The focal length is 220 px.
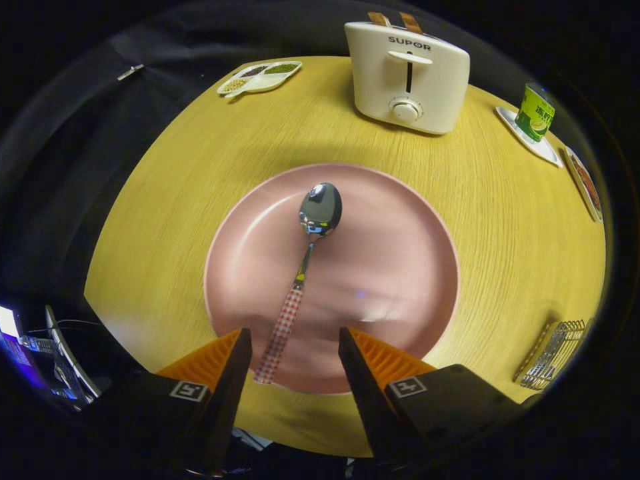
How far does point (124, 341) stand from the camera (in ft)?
0.569

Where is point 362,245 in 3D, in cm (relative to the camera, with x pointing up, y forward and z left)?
(-0.5, 18.0, -3.5)

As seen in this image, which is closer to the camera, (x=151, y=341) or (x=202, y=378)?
(x=202, y=378)

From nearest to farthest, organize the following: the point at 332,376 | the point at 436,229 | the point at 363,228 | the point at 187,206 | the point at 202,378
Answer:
the point at 202,378, the point at 332,376, the point at 436,229, the point at 363,228, the point at 187,206

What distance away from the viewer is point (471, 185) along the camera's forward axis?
7.56 inches

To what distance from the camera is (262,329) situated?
16.1 centimetres

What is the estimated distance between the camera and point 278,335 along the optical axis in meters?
0.142

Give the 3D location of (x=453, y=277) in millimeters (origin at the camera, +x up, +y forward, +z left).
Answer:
(-31, 143, -103)

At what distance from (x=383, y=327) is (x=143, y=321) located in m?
0.266

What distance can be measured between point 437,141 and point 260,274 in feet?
0.881

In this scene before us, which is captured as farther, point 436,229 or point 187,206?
point 187,206

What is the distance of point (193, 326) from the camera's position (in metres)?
0.175

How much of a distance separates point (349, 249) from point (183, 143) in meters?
0.335

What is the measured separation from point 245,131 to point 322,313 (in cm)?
28.3

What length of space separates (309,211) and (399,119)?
16.2 centimetres

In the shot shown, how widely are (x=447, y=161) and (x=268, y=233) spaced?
0.718ft

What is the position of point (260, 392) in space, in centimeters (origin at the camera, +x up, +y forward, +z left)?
(-16.0, 14.7, 5.0)

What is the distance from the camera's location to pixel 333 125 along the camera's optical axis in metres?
0.243

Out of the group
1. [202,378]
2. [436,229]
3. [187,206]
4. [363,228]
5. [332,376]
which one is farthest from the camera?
[187,206]

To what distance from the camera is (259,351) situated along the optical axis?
152 mm

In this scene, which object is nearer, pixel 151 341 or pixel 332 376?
pixel 332 376

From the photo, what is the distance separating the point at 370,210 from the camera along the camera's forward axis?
0.614 ft

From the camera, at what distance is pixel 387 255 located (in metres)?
0.173
